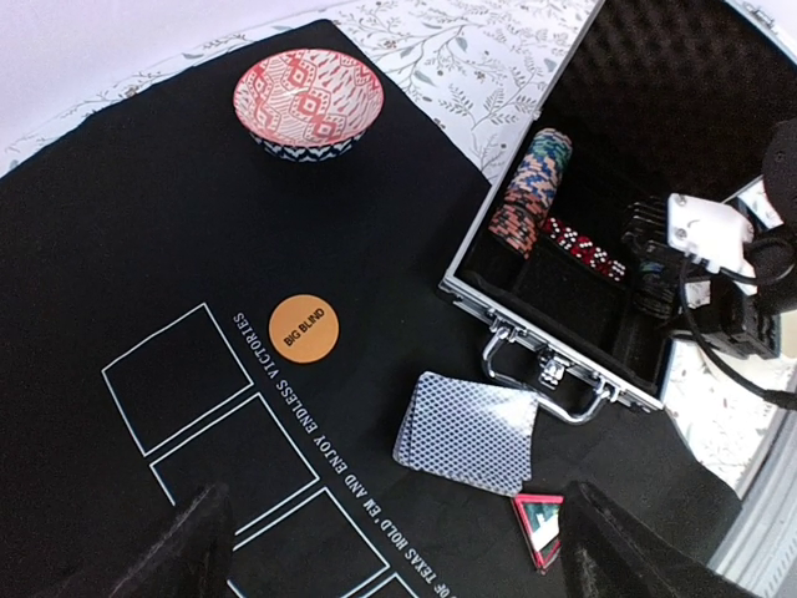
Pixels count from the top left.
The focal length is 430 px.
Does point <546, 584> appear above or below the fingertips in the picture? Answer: Below.
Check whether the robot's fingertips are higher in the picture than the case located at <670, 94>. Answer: No.
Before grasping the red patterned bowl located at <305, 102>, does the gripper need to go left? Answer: Yes.
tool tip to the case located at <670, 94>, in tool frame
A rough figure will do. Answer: Right 23 centimetres, then up 12 centimetres, then forward 26 centimetres.
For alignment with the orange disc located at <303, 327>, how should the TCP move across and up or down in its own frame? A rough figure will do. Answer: Left 6 centimetres, then down 6 centimetres.
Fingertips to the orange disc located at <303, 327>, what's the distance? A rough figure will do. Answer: 21 centimetres.
